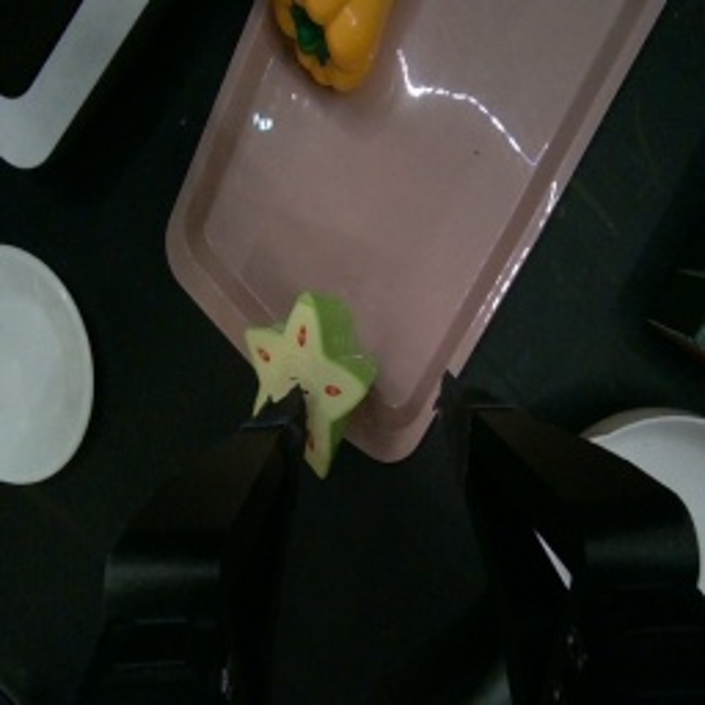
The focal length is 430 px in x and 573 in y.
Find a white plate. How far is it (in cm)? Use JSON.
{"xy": [39, 364], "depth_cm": 23.1}
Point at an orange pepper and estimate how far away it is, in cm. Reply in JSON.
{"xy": [337, 28], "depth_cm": 16.5}
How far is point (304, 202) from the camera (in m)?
0.209
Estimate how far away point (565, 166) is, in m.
0.195
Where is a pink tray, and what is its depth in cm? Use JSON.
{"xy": [442, 210], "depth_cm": 20.3}
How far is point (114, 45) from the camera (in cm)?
17.3
